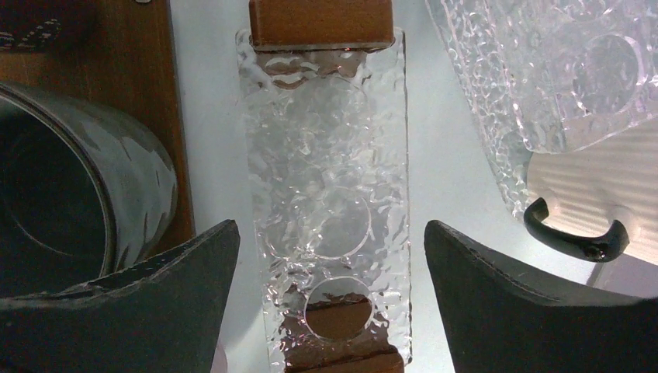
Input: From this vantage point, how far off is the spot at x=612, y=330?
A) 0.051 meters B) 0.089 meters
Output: A) 0.051 meters
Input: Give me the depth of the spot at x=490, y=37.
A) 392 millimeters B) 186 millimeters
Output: B) 186 millimeters
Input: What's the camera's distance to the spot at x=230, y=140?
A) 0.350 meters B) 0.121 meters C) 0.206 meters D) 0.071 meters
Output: C) 0.206 meters
